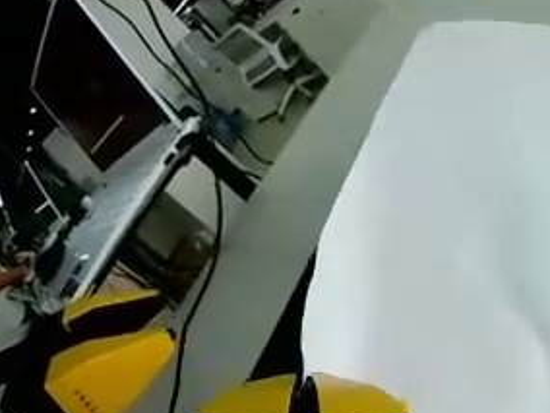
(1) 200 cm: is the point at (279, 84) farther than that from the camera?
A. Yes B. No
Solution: A
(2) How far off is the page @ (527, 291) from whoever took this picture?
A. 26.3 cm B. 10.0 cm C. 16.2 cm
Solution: C
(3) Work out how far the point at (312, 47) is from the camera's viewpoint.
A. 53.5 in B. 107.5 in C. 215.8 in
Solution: B
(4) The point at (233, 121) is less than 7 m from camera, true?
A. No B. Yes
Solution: B
